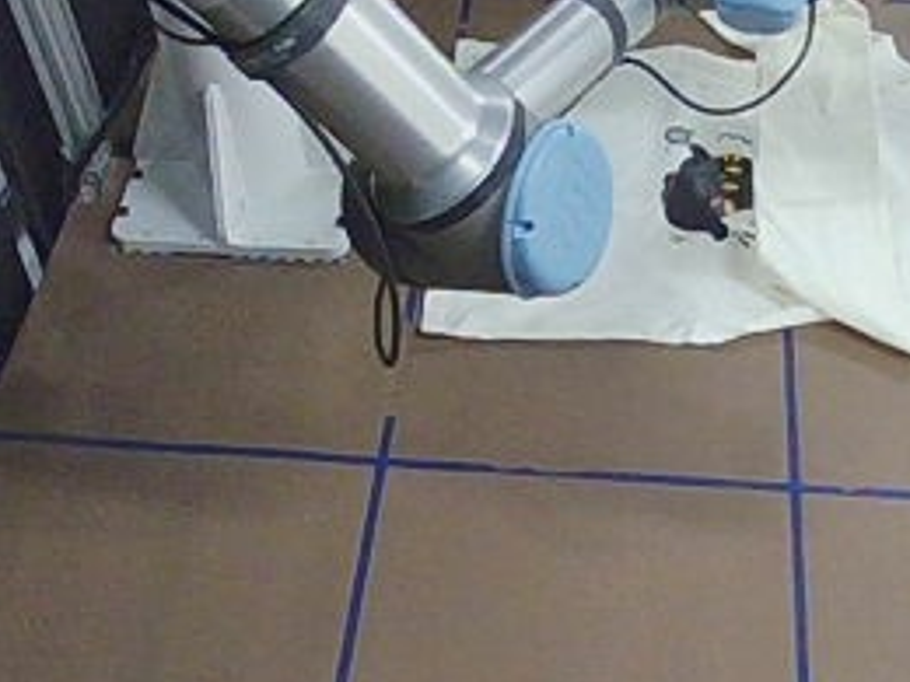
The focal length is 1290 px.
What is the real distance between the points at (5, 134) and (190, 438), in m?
0.416
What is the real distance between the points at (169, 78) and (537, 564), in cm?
66.2
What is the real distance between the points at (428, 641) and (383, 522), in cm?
13.7
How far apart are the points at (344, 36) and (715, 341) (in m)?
0.683
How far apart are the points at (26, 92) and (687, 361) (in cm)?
75.6
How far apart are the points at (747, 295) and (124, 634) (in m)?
0.717
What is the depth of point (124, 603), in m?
1.163
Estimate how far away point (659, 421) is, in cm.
128.9
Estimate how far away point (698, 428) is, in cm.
127.8
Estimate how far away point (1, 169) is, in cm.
138.8
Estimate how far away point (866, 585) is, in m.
1.180
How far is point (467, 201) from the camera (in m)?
0.818
